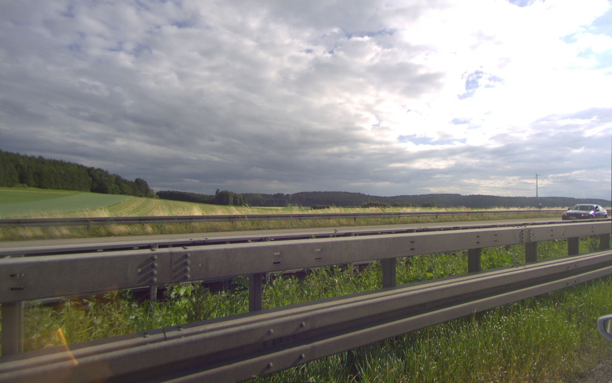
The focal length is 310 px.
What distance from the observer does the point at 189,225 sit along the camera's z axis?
48.6 ft

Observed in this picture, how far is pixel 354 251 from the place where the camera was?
971 centimetres

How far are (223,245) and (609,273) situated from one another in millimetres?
9232

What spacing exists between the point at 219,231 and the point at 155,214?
10.0ft

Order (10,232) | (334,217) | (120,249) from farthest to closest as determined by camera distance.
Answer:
(334,217) → (10,232) → (120,249)

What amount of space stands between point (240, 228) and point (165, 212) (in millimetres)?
3662

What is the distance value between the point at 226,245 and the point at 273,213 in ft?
22.1

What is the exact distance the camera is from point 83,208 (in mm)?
13205

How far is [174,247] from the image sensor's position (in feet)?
31.9

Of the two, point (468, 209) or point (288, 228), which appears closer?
point (288, 228)

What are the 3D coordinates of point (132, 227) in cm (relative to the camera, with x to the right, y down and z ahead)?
(-760, 139, 1357)

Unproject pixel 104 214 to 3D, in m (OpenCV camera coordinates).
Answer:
(-8.97, 0.84, 13.77)

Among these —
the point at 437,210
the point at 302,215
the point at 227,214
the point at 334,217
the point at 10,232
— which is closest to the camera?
the point at 10,232

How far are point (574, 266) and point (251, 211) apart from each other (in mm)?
14161

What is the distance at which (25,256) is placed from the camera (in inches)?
319

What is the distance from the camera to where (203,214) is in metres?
15.1

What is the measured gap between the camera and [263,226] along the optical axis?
16296 millimetres

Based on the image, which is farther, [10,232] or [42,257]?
[10,232]

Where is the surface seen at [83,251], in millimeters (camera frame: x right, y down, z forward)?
(-6248, 1545, 8722)

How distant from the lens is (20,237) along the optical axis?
11.5m

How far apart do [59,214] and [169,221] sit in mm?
4209

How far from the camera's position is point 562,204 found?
37.0m

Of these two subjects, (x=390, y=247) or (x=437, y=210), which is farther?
(x=437, y=210)
